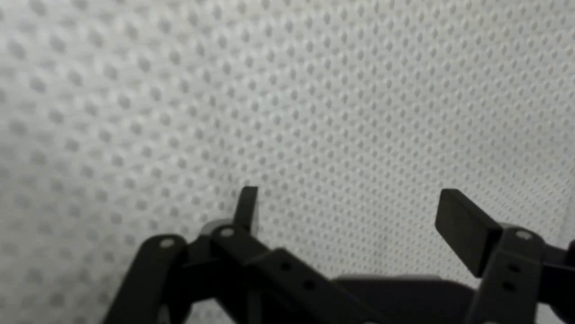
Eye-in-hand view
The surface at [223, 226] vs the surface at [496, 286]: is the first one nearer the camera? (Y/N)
N
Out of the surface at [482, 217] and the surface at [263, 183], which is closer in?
the surface at [482, 217]
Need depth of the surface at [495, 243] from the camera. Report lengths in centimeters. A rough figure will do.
12 cm
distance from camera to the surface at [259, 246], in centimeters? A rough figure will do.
11 cm
